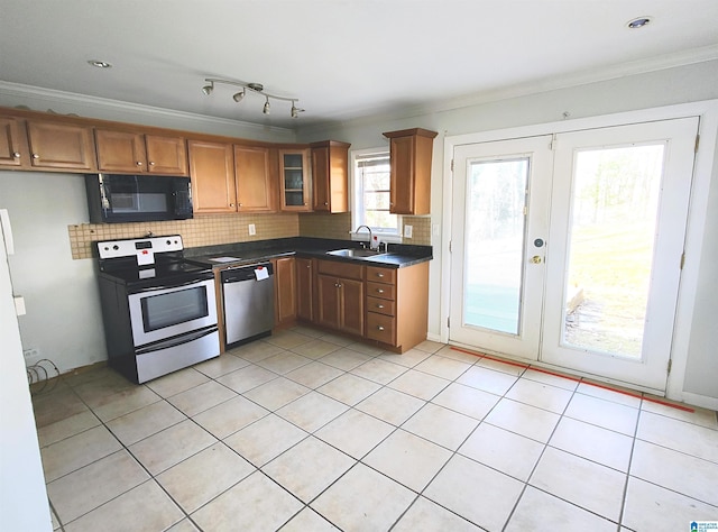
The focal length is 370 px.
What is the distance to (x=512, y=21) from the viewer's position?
2.01 meters

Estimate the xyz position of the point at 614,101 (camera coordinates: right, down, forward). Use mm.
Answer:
(1887, -1215, 2736)

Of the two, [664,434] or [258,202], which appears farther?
[258,202]

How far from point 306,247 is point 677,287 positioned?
3765mm

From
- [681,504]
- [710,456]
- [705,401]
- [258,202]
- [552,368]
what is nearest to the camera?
[681,504]

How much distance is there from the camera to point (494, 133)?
3305mm

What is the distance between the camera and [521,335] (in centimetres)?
341

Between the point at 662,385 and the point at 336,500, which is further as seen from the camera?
the point at 662,385

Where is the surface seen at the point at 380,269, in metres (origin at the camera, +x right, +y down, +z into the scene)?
(0.21, 0.04, 3.59)

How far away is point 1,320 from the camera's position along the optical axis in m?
1.11

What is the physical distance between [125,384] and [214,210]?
5.94ft

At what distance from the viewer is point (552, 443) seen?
7.50 ft

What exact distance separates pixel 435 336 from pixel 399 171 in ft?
5.78

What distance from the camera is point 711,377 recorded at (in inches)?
103

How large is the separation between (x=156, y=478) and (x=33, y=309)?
208cm

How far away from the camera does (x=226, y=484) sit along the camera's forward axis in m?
1.99

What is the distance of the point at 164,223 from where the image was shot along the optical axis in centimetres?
376

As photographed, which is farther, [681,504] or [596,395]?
[596,395]

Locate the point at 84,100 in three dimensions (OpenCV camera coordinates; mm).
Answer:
(-2363, -1426, 3189)

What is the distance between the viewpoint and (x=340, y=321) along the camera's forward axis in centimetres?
402

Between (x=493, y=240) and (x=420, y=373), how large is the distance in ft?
4.59

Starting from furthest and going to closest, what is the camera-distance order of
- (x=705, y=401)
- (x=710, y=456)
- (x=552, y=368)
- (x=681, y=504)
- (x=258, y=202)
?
(x=258, y=202), (x=552, y=368), (x=705, y=401), (x=710, y=456), (x=681, y=504)

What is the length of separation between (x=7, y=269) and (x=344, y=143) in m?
3.61
